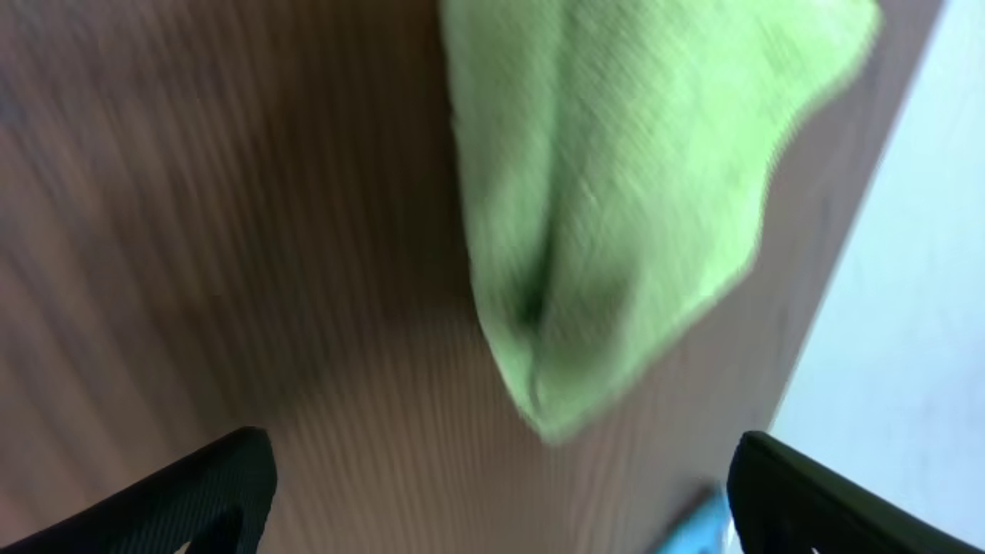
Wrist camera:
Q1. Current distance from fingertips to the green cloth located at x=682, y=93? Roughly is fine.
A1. 117 mm

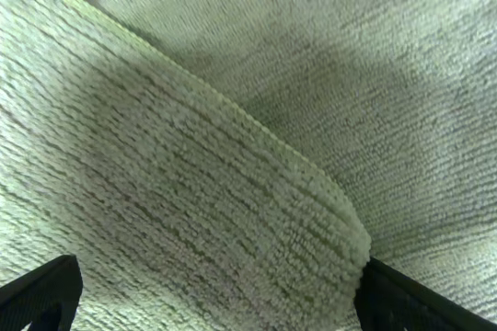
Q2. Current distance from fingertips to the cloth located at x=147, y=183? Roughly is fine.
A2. 37 mm

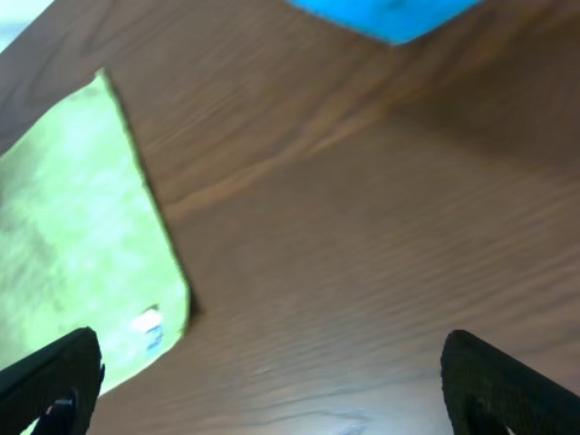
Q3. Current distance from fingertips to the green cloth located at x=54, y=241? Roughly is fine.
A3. 380 mm

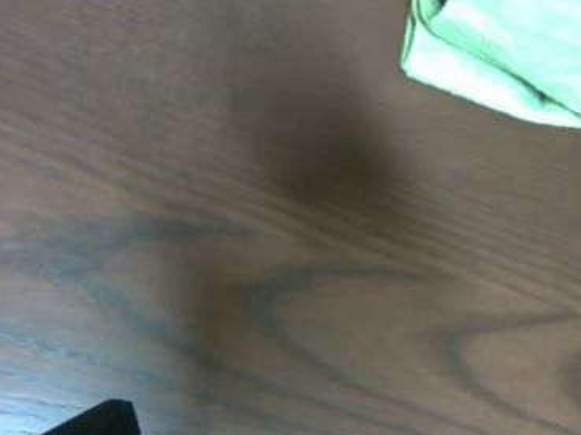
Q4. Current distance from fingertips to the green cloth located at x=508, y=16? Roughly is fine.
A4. 307 mm

